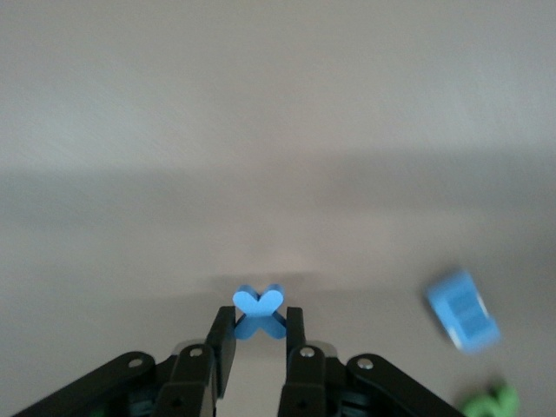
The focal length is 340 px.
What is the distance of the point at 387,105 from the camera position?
160mm

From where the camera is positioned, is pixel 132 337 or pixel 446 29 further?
pixel 132 337

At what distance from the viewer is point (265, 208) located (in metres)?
0.169

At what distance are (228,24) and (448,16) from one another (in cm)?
10.2

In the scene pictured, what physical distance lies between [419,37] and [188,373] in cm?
16.8

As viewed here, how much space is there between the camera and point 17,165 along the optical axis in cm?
16.7

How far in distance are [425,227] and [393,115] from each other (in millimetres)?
58

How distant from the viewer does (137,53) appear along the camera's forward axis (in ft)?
0.519

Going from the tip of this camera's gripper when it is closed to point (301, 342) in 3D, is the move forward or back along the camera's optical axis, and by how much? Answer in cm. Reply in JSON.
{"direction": "back", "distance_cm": 3.7}

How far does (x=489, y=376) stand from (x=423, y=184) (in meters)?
0.114

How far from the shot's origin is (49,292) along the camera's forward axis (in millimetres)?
178

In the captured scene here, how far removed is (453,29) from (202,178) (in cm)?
13.7

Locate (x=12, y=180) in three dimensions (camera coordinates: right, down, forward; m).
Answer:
(-0.136, -0.016, 0.169)

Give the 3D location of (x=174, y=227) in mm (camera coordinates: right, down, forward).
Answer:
(-54, 8, 171)

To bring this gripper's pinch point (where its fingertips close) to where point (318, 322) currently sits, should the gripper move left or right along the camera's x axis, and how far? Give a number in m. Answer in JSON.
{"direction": "right", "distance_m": 0.030}

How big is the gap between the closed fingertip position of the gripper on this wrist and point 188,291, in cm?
4.5

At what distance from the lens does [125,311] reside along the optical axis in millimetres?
179

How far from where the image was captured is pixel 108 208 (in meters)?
0.170

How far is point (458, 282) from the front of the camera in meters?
0.166

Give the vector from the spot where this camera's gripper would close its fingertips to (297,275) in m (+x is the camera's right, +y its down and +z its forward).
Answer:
(0.019, -0.029, 0.010)

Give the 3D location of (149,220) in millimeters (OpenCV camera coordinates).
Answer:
(-67, 4, 171)

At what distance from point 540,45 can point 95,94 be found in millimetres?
211

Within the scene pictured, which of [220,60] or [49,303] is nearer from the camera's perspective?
[220,60]

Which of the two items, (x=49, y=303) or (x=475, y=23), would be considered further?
(x=49, y=303)

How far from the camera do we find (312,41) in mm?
156
